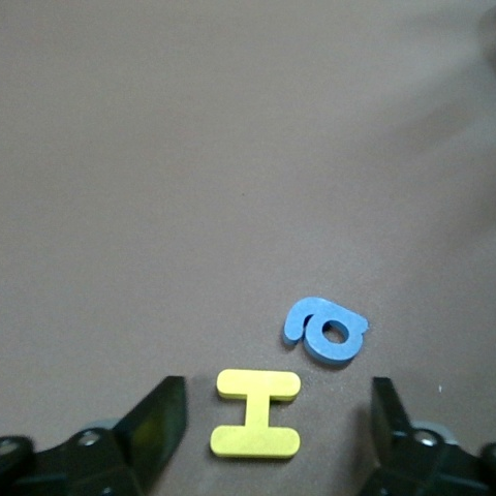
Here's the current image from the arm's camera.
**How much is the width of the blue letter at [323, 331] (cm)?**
The blue letter at [323, 331] is approximately 3.3 centimetres in width.

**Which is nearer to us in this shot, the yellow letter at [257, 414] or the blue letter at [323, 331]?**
Of the yellow letter at [257, 414] and the blue letter at [323, 331], the one in front from the camera's view is the yellow letter.

